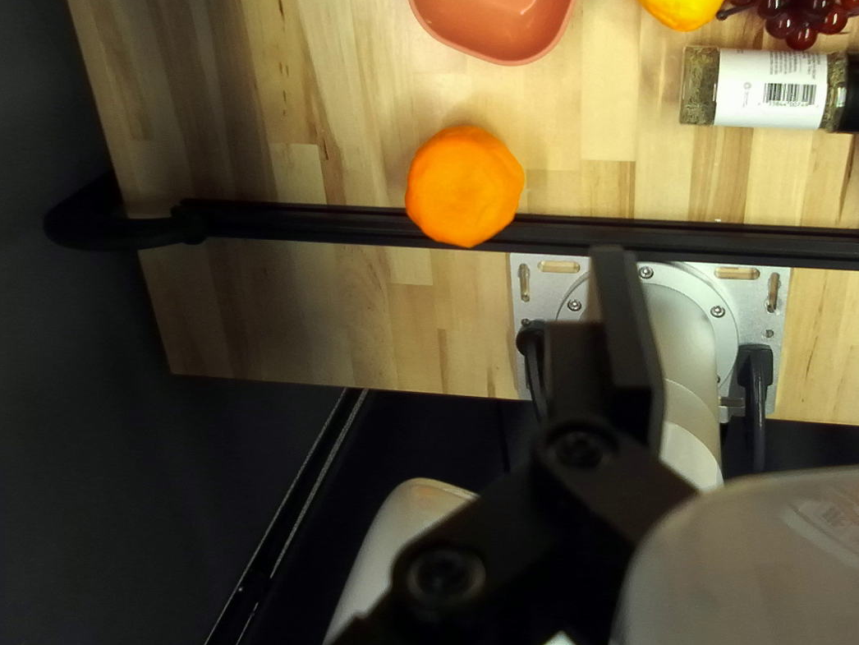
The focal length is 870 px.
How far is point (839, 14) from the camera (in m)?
0.462
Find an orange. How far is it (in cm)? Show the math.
Location: (466, 172)
Opposite edges: (417, 224), (506, 149)
Apparent span = √((506 - 417)² + (224 - 149)²) = 116 px
True span ≈ 7.1 cm
Distance = focal length · true span / apparent span = 870 · 7.1 / 116 = 53.2 cm
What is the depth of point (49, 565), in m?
0.614
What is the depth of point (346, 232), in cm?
59.6
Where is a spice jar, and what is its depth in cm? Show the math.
Location: (751, 89)
Opposite edges: (779, 128), (783, 51)
Apparent span = √((783 - 779)² + (128 - 51)²) = 77 px
True span ≈ 4.2 cm
Distance = focal length · true span / apparent span = 870 · 4.2 / 77 = 47.5 cm
